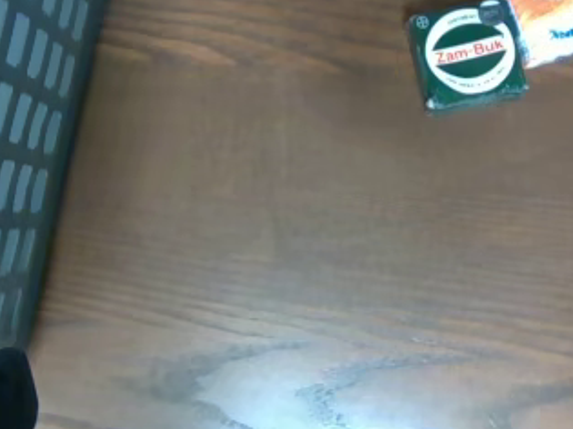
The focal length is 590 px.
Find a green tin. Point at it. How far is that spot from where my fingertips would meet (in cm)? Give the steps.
Where the fingertips would meet: at (306, 383), depth: about 9.5 cm
Green tin: at (466, 46), depth: about 37.5 cm
Ahead = object depth - fingertip depth = 37.5 - 9.5 = 28.0 cm
Right of the fingertips: about 9.9 cm
Down from the fingertips: about -11.5 cm
Total distance = sqrt(ahead^2 + right^2 + down^2) = sqrt(28.0^2 + 9.9^2 + (-11.5)^2) = 31.8 cm
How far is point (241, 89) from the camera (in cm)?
40.8
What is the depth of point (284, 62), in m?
0.41
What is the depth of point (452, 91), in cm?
37.1
